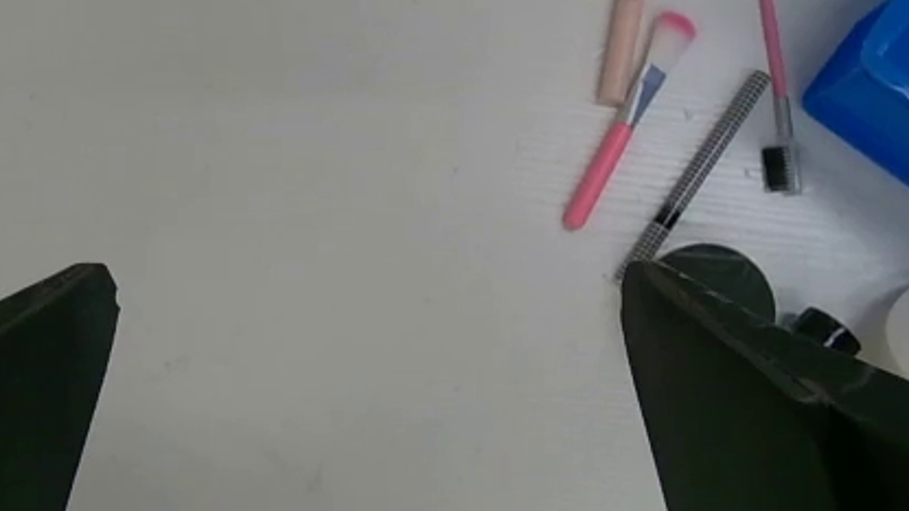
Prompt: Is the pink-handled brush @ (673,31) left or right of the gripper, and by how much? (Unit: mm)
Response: right: 152

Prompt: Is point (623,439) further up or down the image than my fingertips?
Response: down

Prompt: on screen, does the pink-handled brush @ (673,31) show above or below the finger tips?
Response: above

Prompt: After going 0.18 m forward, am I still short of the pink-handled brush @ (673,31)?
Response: yes

